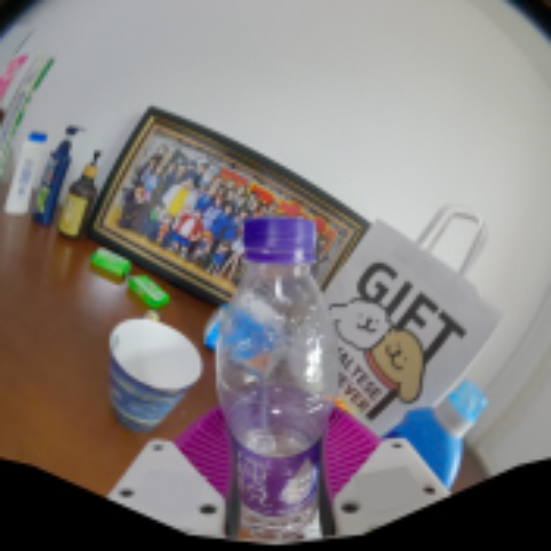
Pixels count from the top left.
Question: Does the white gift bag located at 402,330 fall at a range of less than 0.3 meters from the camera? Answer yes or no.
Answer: No

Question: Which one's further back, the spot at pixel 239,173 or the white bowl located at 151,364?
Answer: The spot at pixel 239,173.

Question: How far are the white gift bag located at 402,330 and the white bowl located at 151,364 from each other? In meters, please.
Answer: The distance is about 0.374 meters.

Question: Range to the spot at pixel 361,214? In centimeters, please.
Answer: Roughly 67.0 centimeters.

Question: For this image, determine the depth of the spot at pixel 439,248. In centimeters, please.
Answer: 72.1 centimeters, roughly.

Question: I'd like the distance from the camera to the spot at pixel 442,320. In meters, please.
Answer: Around 0.364 meters.

